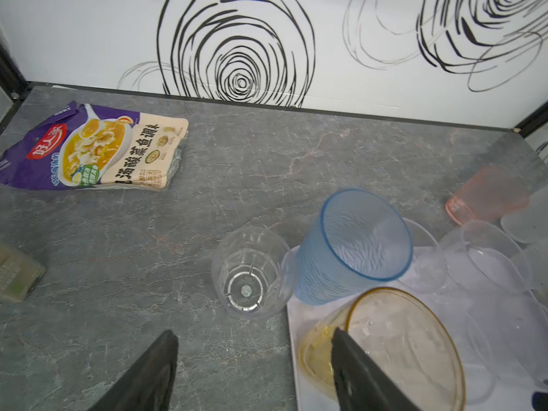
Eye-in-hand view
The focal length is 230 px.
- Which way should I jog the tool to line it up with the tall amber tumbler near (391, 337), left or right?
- Right for the tall amber tumbler near (391, 337).
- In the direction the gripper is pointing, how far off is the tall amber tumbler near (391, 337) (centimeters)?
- Around 4.7 centimeters to go.
